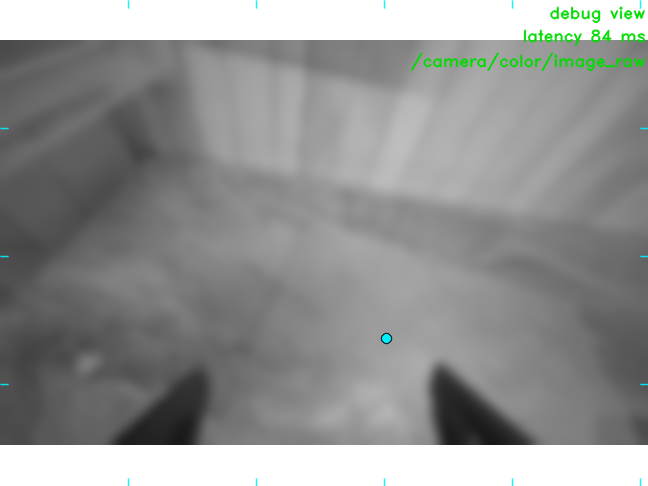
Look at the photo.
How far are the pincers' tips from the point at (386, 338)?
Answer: About 18.1 cm
